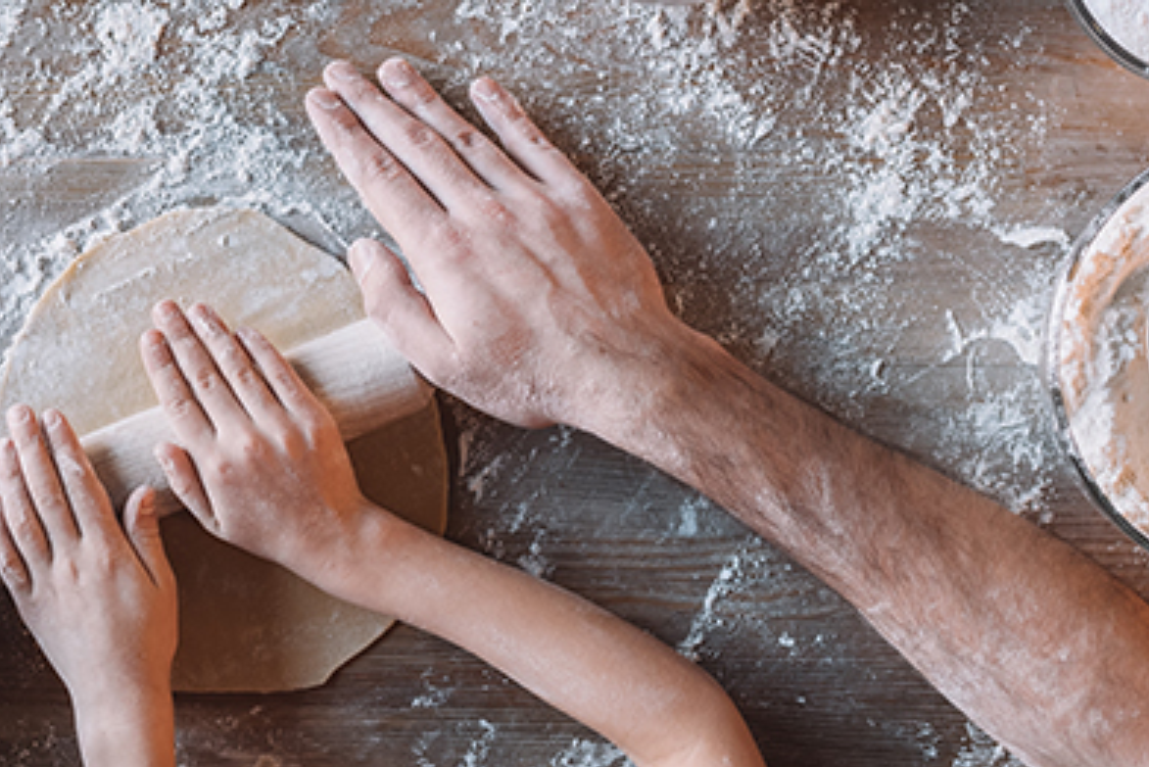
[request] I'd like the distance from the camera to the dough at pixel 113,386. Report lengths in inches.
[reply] About 20.4 in
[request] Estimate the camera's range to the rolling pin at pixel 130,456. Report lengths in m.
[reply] About 0.491 m
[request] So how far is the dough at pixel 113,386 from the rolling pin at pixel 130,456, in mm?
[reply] About 42 mm
